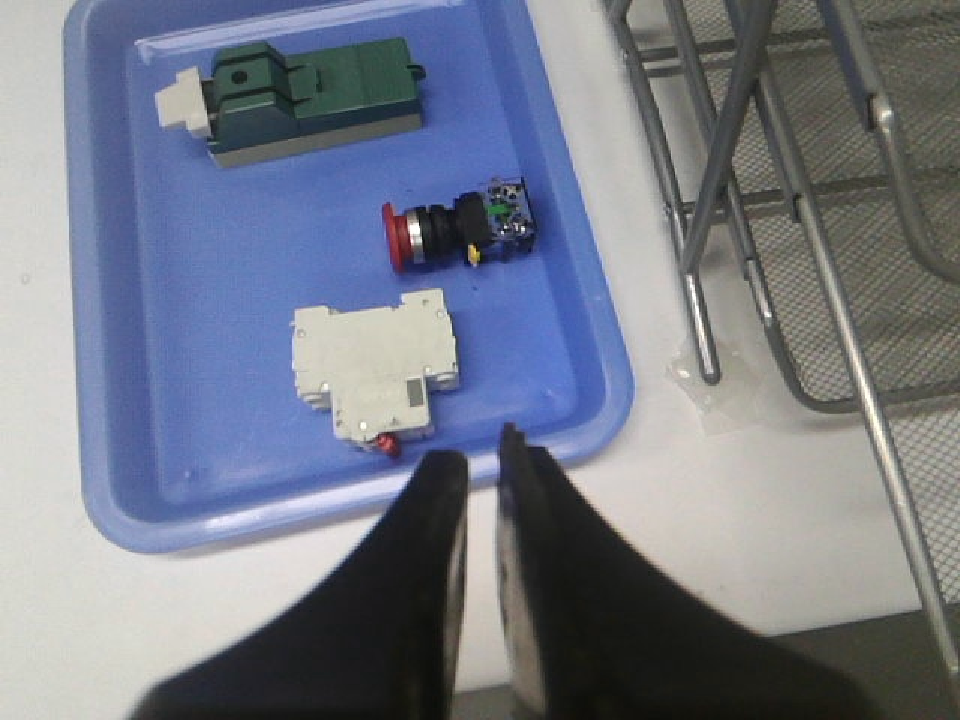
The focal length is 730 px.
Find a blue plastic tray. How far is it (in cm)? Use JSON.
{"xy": [198, 258], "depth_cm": 40.4}
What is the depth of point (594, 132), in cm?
43.0
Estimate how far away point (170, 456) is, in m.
0.37
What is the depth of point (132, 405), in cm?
36.6
